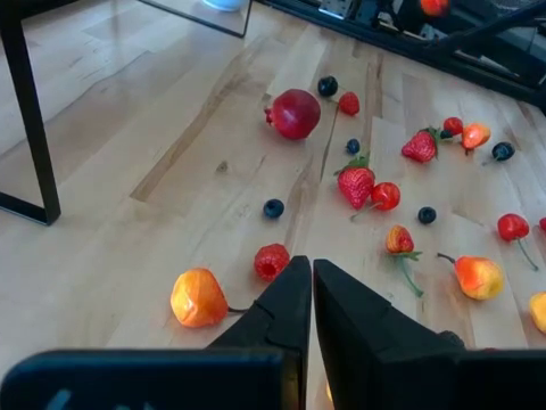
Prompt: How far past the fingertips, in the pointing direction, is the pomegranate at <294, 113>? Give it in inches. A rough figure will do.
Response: 11 inches

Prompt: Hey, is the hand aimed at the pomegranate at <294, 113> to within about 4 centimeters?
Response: Yes

